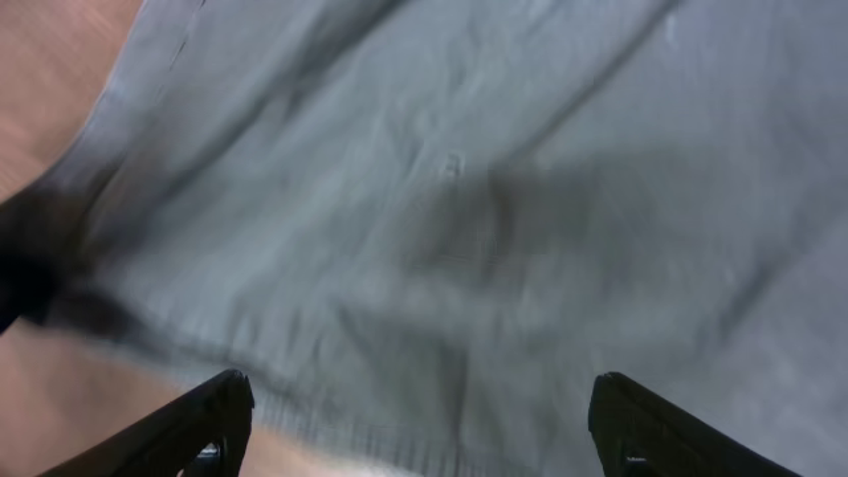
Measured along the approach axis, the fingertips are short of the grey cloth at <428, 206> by 103 mm.
